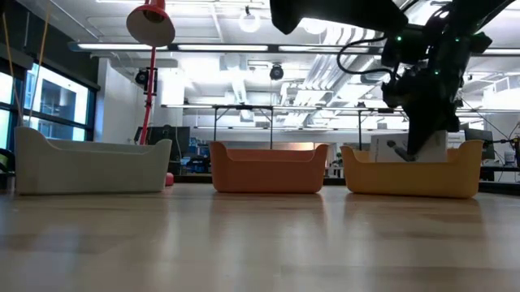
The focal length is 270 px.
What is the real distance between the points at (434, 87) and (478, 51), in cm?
16.9
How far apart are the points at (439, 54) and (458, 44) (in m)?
0.03
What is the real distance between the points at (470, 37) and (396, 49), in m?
0.11
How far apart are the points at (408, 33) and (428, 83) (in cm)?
13.7
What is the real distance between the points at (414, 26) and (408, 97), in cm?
12.4
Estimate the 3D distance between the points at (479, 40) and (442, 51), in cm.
5.5
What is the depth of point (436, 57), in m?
0.43
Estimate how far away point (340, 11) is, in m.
0.18
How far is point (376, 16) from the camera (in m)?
0.17
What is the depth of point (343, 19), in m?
0.18
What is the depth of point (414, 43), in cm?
44.4
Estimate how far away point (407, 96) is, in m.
0.47
